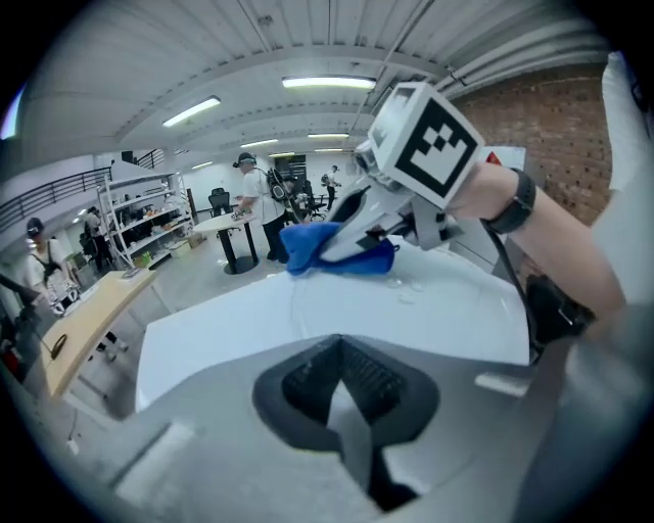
**Camera distance of the spot at column 237, row 308? I need it in metres. Return JSON.**
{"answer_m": 0.151}

**Camera distance of the spot at column 203, row 361? I need it in metres. Return JSON.**
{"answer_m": 0.099}

**Camera distance of the spot at column 316, row 256? I need it in metres. Return JSON.**
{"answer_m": 0.180}

